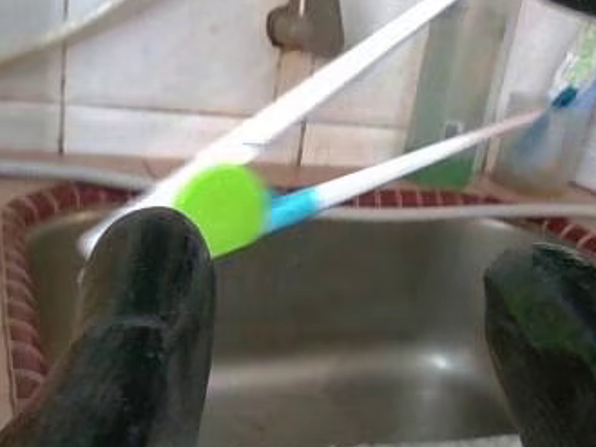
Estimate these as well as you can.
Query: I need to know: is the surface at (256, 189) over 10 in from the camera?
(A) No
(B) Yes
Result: (A) No
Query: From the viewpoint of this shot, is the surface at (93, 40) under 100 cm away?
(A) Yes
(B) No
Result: (A) Yes
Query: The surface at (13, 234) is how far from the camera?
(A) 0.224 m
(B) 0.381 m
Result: (B) 0.381 m
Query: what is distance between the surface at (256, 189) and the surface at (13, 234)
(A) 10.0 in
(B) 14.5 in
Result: (A) 10.0 in
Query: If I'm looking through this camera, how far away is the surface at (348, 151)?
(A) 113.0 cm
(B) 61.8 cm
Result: (B) 61.8 cm
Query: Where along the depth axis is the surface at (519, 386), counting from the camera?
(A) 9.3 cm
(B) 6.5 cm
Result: (A) 9.3 cm
